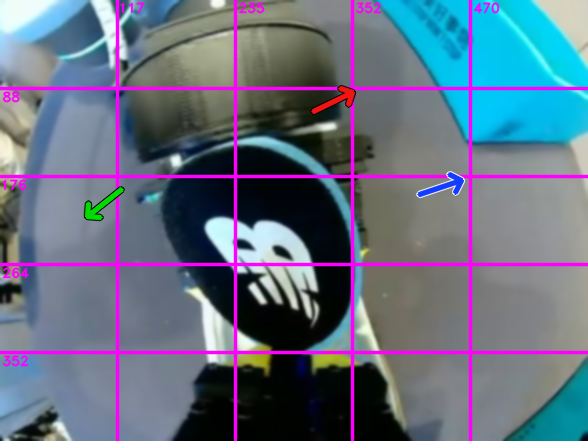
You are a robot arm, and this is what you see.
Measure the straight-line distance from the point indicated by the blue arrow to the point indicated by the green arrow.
16.1 inches.

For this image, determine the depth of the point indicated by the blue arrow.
8.5 inches.

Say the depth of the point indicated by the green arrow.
8.6 inches.

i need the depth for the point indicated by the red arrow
9.3 inches.

